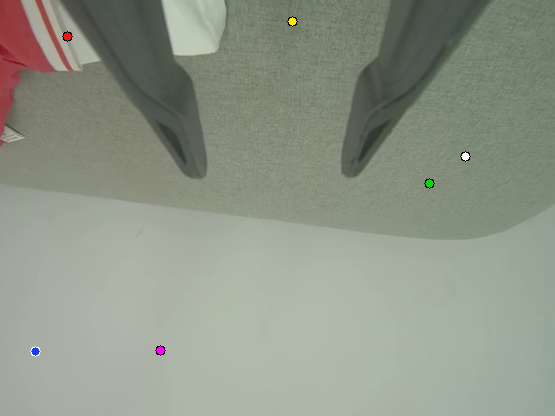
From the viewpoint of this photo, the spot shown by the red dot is 0.200 m away.
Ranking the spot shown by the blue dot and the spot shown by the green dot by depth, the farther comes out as the spot shown by the blue dot.
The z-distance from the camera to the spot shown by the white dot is 0.297 m.
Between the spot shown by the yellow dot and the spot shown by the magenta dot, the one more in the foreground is the spot shown by the yellow dot.
